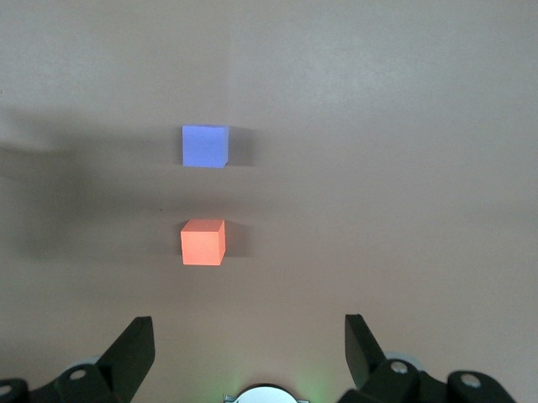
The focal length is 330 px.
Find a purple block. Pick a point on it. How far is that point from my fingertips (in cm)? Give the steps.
Where the fingertips would meet: pixel (249, 321), depth ≈ 16.4 cm
Purple block: pixel (205, 146), depth ≈ 47.7 cm
Ahead = object depth - fingertip depth = 47.7 - 16.4 = 31.3 cm
Right of the fingertips ≈ -8.5 cm
Down from the fingertips ≈ -14.2 cm
Straight-line distance = √(ahead² + right² + down²) = √(31.3² + (-8.5)² + (-14.2)²) = 35.4 cm
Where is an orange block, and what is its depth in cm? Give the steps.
Position in the image: (202, 243)
Edges: (203, 219), (203, 264)
Apparent span = 264 - 219 = 45 px
Actual span ≈ 7.9 cm
Depth = focal length × actual span / apparent span = 330 × 7.9 / 45 = 57.9 cm
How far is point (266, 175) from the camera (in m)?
0.55
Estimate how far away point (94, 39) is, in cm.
49.3
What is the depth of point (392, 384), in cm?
9.7
